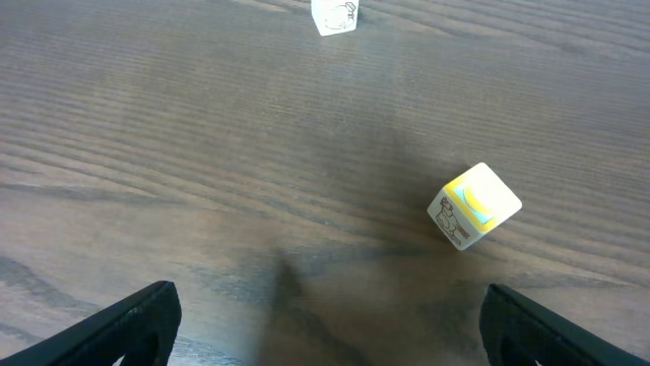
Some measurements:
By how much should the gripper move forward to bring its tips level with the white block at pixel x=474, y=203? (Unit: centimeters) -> 7.1 cm
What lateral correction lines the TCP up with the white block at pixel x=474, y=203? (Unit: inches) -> right 2.9 in
